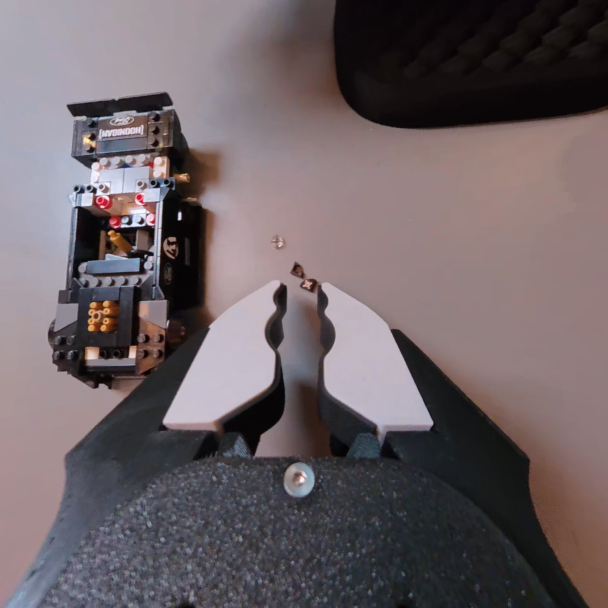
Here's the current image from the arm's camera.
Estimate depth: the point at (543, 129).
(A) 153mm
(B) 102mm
(A)
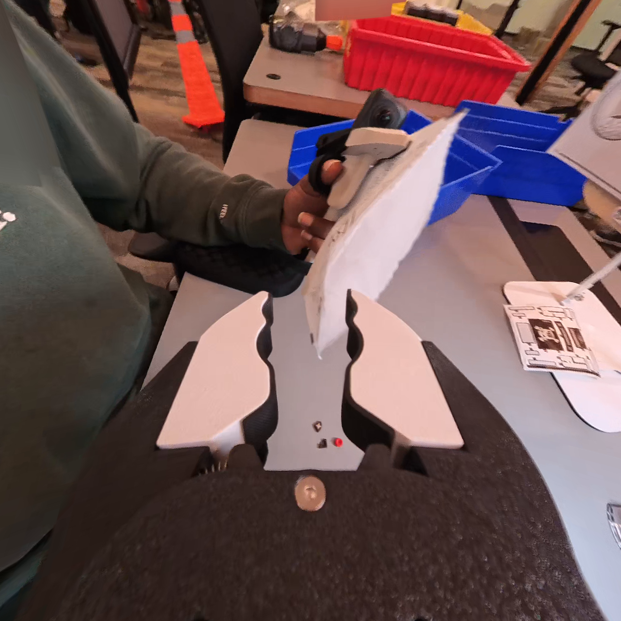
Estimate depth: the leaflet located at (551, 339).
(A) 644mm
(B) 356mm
(B)
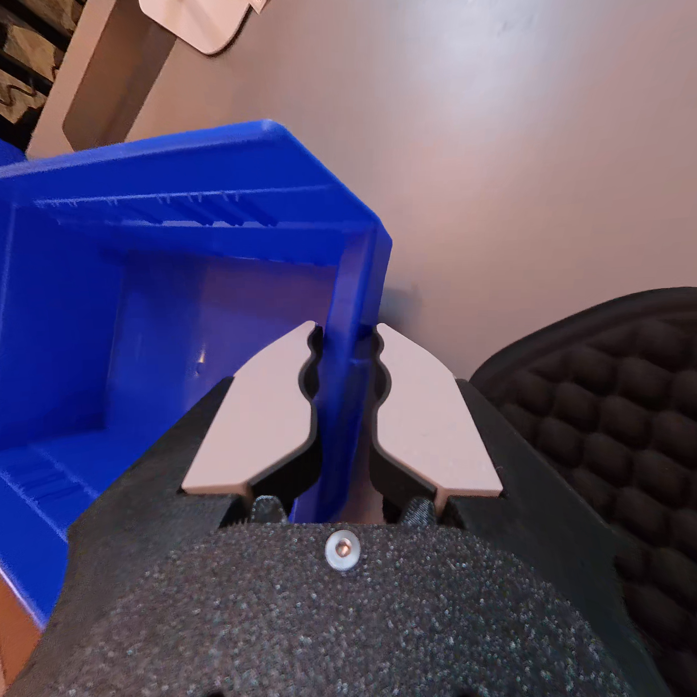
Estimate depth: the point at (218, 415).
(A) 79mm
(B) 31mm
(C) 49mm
(A)
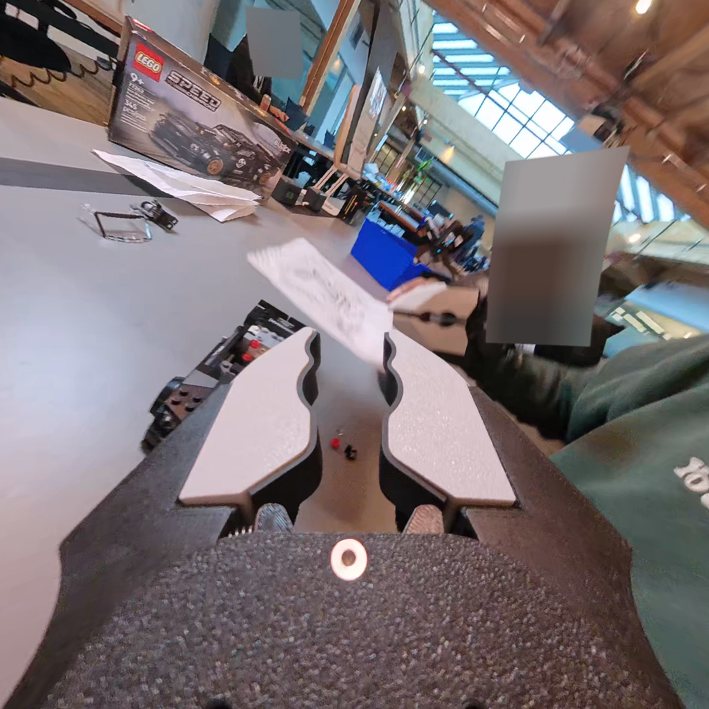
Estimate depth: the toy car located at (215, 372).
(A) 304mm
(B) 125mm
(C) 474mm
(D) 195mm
(D)
